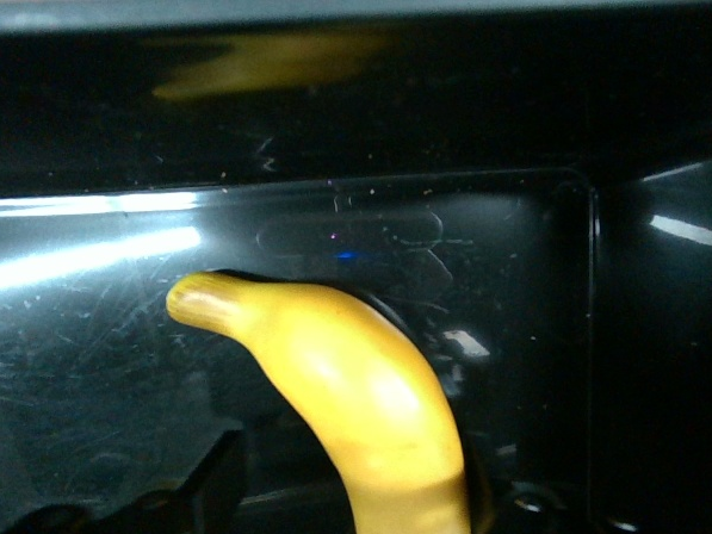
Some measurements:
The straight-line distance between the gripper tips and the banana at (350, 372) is 5.7 centimeters.
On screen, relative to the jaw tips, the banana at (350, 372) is higher.
